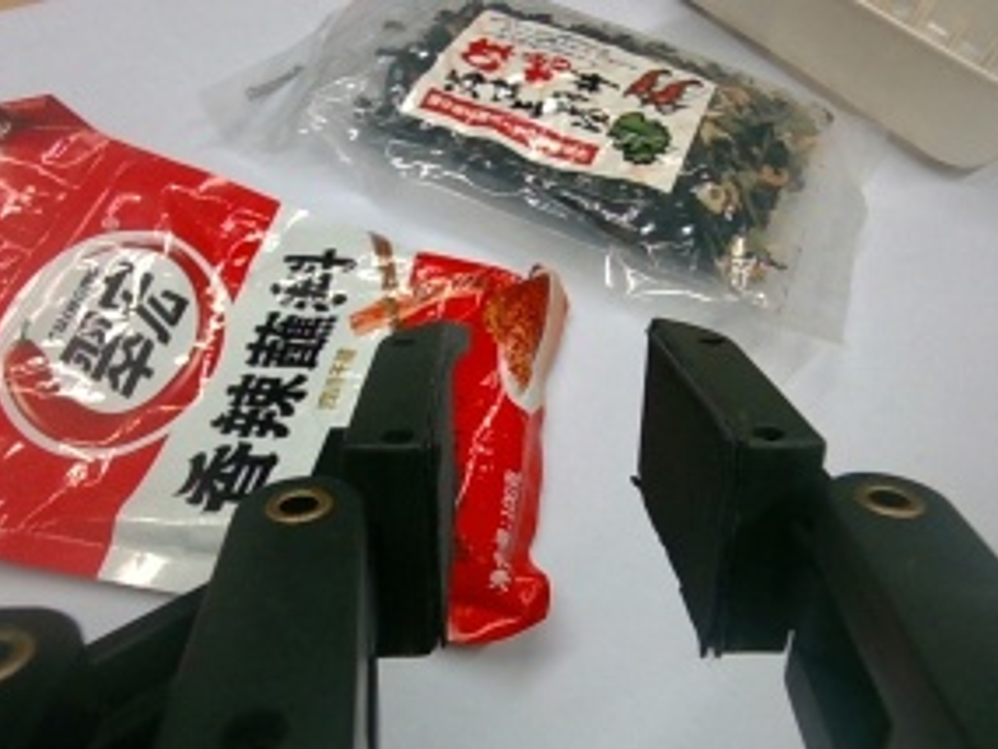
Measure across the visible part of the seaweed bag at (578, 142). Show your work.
Actual size ≈ 27.2 cm
Edges: (307, 39), (853, 247)
Size in the image = sqrt((853 - 307)^2 + (247 - 39)^2) = 584 px
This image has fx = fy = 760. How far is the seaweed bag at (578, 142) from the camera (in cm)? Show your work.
Depth = focal length * actual size / size in the image = 760 * 27.2 / 584 = 35.4 cm
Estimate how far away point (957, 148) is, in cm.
37.4
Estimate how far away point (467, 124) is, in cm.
31.9
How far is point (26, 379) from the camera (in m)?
0.225
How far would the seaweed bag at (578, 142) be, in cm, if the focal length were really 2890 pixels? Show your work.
Depth = focal length * actual size / size in the image = 2890 * 27.2 / 584 = 134.6 cm
